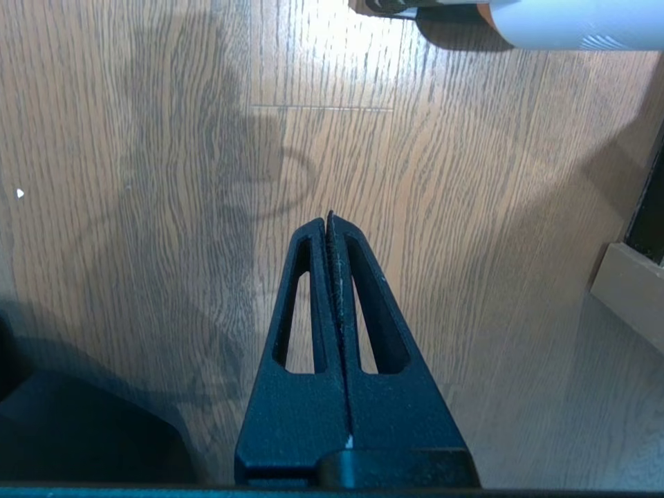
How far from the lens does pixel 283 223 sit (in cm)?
43.8

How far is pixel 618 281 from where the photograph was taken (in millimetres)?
460

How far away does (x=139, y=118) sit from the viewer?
382 millimetres

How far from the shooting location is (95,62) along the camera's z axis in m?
0.36

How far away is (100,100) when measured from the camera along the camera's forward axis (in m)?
0.37

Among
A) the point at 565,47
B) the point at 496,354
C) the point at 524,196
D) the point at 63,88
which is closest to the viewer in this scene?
the point at 565,47

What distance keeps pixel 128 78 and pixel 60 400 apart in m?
0.31

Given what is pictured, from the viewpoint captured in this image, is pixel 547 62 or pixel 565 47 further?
pixel 547 62

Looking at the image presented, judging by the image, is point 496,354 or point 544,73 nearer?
point 544,73

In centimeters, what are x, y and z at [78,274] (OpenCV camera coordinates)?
(-26.5, 2.6, 43.9)

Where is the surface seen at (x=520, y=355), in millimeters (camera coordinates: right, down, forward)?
(215, 122, 533)

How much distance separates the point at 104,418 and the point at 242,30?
0.39 metres

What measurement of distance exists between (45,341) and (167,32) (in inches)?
14.04

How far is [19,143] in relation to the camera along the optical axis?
0.38m

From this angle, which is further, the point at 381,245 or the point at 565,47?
the point at 381,245

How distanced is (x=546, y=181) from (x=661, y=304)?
144 millimetres

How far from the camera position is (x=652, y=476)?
64.1 centimetres

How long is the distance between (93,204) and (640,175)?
52.9 cm

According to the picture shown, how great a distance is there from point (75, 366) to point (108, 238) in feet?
0.57

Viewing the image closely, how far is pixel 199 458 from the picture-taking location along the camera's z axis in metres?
0.56

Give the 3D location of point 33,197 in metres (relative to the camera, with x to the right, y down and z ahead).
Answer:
(-0.288, -0.050, 0.401)

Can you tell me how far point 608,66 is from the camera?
1.335 feet

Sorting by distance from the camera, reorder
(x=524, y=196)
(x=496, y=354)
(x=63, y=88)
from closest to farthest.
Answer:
1. (x=63, y=88)
2. (x=524, y=196)
3. (x=496, y=354)
